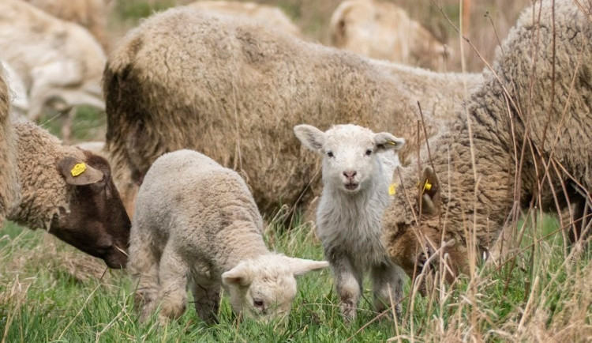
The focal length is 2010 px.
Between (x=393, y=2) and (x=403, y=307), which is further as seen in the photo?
(x=393, y=2)

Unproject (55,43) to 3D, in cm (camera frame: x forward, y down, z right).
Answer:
(2912, -184, -348)

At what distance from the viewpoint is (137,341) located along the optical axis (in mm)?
10203

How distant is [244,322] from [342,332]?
54 cm

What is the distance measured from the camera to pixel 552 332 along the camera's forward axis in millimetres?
9336

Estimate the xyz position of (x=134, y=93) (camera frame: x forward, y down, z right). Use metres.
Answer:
(16.50, -0.64, -1.32)

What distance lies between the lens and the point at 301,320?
11.2 metres

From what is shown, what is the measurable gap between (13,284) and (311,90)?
18.4 feet

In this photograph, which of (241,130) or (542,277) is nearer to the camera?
(542,277)

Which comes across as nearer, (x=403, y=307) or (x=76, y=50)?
(x=403, y=307)

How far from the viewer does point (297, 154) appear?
1745 cm

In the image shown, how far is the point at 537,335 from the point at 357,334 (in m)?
2.01

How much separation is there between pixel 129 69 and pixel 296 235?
2158mm

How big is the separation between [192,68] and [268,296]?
6.10 metres

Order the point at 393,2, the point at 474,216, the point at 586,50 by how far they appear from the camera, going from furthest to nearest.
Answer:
the point at 393,2, the point at 586,50, the point at 474,216

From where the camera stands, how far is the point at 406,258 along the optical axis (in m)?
11.8

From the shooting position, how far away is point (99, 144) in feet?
68.7

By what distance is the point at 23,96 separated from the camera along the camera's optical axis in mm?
25141

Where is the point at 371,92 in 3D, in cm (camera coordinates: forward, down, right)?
(1800, -70, 67)

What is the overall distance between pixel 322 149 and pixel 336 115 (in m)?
5.02

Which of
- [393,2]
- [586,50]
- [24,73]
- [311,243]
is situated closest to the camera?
[586,50]

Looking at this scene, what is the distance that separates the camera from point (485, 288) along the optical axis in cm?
1072

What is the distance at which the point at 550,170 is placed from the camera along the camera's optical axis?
38.7 feet
